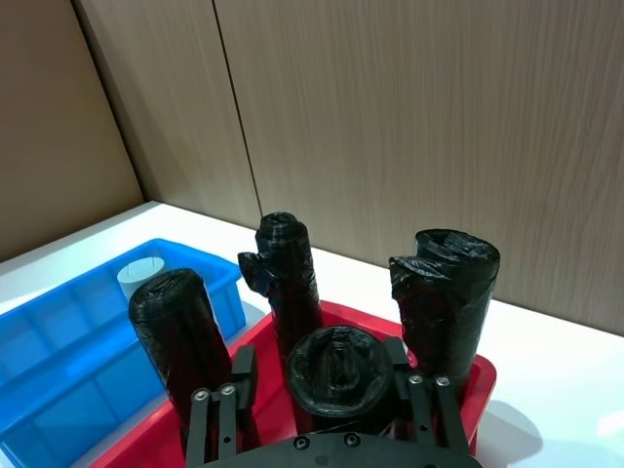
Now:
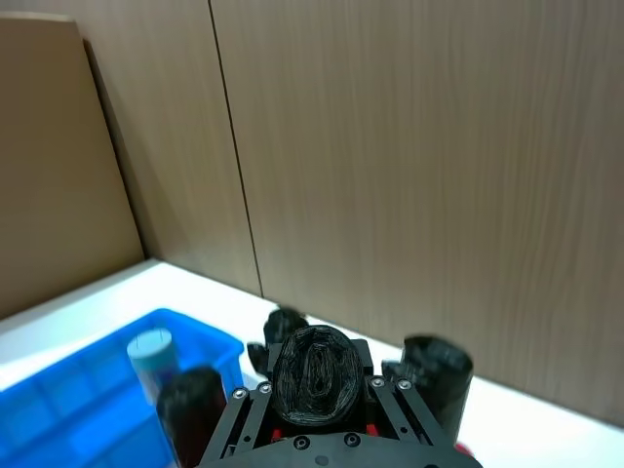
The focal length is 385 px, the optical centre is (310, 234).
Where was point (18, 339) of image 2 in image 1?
[15, 280]
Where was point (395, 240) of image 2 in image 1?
[405, 153]
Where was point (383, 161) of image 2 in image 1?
[392, 58]
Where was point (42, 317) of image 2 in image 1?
[40, 259]
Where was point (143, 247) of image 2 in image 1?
[142, 191]
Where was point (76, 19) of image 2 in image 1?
out of view
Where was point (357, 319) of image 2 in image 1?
[364, 247]
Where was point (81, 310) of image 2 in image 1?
[79, 252]
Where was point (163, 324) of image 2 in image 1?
[157, 253]
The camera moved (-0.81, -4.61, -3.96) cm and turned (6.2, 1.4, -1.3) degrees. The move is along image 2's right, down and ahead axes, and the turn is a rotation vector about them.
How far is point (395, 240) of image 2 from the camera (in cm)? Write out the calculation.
In image 1: (405, 153)
Lens distortion: small
Without the rotation = (405, 153) rotated by (-6.2, -1.4, 1.3) degrees = (395, 198)
Disparity in y = 198 - 240 = -42 px
Pixels from centre = 198 - 234 = -36 px
Depth = (focal length * move down - pixels from centre * move ahead) / disparity = (385 * (-4.61) - (-36) * (-3.96)) / (-42) = (-1774.85 - 142.56) / (-42) = -1917.41 / (-42) = 45.7 cm
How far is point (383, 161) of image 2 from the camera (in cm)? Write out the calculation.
In image 1: (392, 58)
Lens distortion: small
Without the rotation = (392, 58) rotated by (-6.2, -1.4, 1.3) degrees = (382, 109)
Disparity in y = 109 - 161 = -52 px
Pixels from centre = 109 - 234 = -125 px
Depth = (focal length * move down - pixels from centre * move ahead) / disparity = (385 * (-4.61) - (-125) * (-3.96)) / (-52) = (-1774.85 - 495) / (-52) = -2269.85 / (-52) = 43.7 cm
